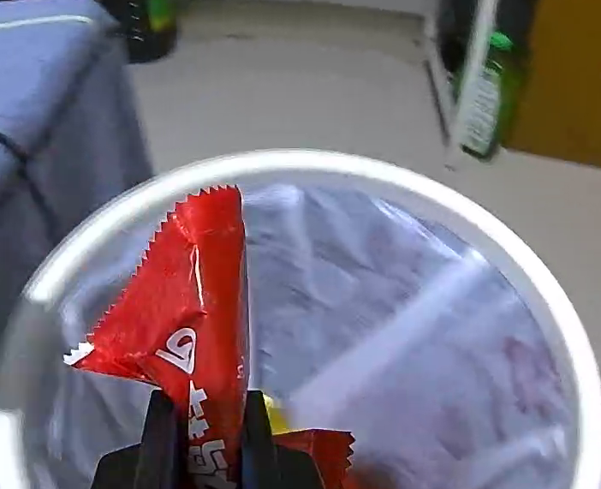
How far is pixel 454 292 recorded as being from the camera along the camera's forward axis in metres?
0.251

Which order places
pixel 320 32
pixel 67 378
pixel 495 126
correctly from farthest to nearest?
pixel 320 32 → pixel 495 126 → pixel 67 378

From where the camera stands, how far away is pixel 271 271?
0.292 metres

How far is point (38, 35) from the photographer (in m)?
0.321

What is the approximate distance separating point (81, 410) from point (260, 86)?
3.116 feet

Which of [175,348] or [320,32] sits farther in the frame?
[320,32]

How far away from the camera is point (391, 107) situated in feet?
3.421

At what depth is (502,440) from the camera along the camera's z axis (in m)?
0.225

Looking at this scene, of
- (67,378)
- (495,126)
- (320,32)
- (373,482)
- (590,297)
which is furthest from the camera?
(320,32)

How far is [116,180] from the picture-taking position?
0.374 m

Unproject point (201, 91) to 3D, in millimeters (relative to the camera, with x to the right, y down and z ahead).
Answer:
(-197, -320, 1052)

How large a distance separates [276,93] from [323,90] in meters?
0.098

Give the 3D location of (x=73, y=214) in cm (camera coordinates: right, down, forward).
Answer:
(-14.1, -2.0, 30.8)

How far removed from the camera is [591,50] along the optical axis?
0.788 meters

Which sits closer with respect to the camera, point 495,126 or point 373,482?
point 373,482

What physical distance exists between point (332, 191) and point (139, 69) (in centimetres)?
99.9

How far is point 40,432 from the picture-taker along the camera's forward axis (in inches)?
6.76

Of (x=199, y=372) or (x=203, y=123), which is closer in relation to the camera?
(x=199, y=372)

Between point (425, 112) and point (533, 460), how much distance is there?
0.930 m

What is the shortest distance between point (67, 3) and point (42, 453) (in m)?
0.347

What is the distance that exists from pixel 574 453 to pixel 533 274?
8.1 centimetres

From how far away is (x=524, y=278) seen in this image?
22.5cm

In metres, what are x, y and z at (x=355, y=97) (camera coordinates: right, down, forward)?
(0.120, -0.302, 1.060)
